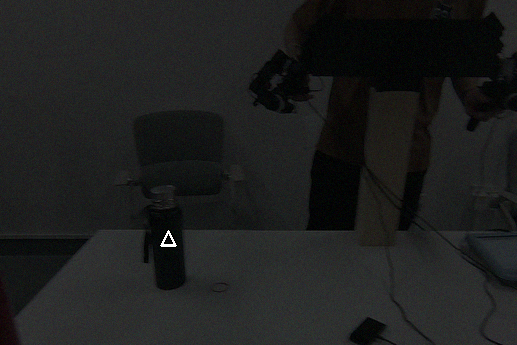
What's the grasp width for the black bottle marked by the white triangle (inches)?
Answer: About 2.3 inches
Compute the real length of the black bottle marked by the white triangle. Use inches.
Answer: About 8.1 inches
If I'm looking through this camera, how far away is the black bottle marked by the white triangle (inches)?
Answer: About 32.6 inches
